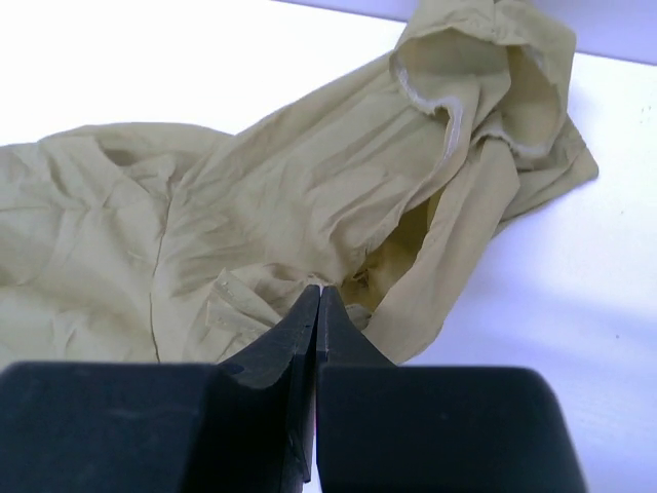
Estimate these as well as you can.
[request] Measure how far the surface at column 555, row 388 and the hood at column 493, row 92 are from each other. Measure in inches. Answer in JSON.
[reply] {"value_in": 7.5}
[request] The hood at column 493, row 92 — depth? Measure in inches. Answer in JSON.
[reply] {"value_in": 8.5}
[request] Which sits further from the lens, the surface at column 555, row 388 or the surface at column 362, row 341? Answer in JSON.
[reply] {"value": "surface at column 555, row 388"}
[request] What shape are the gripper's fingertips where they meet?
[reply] They taper together to a point.
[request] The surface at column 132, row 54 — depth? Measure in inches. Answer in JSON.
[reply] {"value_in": 13.3}
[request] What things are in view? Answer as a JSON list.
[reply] ["tan cloth garment", "white surface", "black gripper"]
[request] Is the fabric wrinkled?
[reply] Yes, it is wrinkled.
